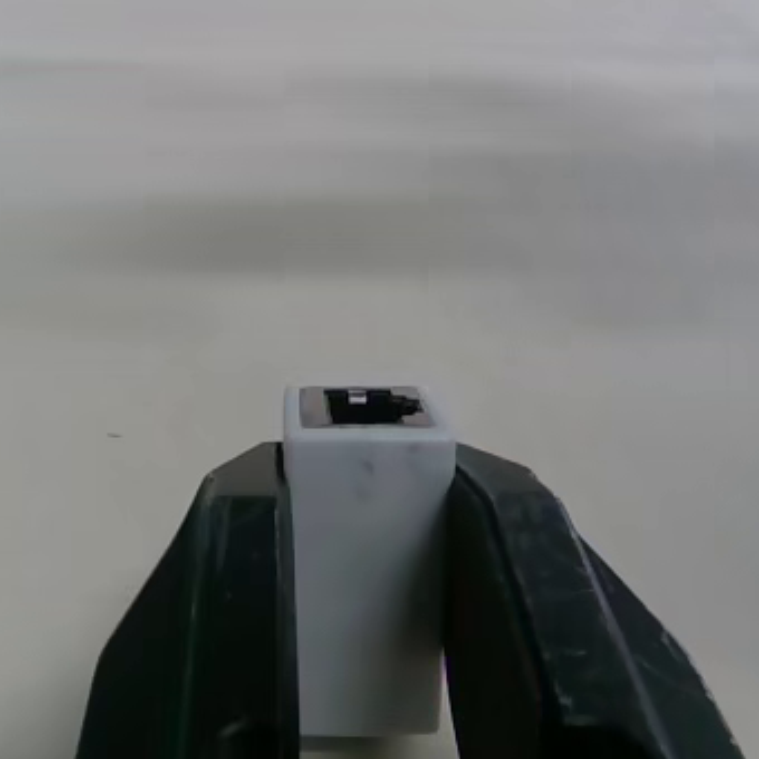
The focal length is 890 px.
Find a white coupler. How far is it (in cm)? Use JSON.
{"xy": [367, 559], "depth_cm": 8.7}
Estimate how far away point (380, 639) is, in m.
0.09
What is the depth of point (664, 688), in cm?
6.2
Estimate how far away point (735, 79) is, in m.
0.25
